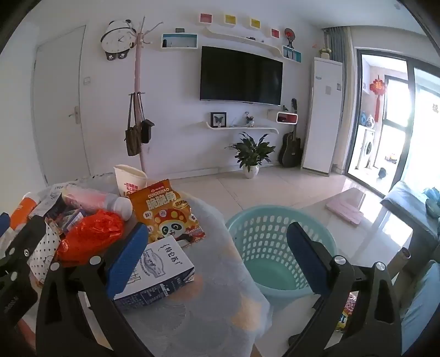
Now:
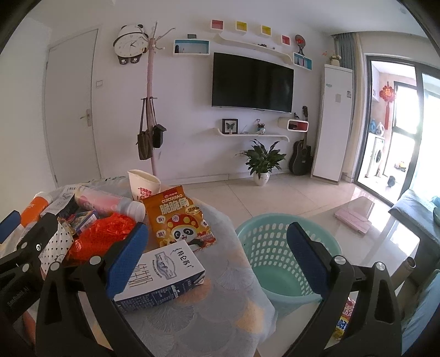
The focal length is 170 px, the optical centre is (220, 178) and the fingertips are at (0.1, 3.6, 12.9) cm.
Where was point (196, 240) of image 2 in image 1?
[184, 235]
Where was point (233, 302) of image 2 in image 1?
[227, 298]
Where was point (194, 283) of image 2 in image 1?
[184, 280]
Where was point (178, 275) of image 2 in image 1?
[166, 272]
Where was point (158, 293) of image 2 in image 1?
[147, 292]
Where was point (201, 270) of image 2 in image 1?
[190, 266]
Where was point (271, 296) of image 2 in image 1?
[265, 291]
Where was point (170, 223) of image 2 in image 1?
[158, 218]
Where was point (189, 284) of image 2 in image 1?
[178, 281]
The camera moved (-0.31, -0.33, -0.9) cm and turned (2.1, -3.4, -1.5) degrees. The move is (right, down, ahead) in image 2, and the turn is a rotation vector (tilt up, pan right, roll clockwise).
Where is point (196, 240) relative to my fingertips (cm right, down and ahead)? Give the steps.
Same point in image 1: (184, 235)
Lens distortion: small
Without the rotation = (184, 235) rotated by (-2.1, 3.4, 1.5) degrees = (192, 241)
Disparity in x = 192 - 196 = -4 px, too small to triangulate
Depth by eye ≈ 23.2 cm
Right of the camera ≈ -3.4 cm
Down from the camera ≈ 8.9 cm
Offset = (right, down, depth) - fingertips = (-3.4, 8.9, 23.2) - (0.1, 3.6, 12.9) = (-3.5, 5.3, 10.3) cm
Between the fingers? no
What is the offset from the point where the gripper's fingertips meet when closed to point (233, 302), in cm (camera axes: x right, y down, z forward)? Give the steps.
Same point in image 1: (227, 298)
Lens distortion: too large to triangulate
Depth by eye ≈ 15.7 cm
Right of the camera ≈ 1.6 cm
Down from the camera ≈ 14.3 cm
Offset = (right, down, depth) - fingertips = (1.6, 14.3, 15.7) - (0.1, 3.6, 12.9) = (1.5, 10.7, 2.8) cm
Between the fingers? no
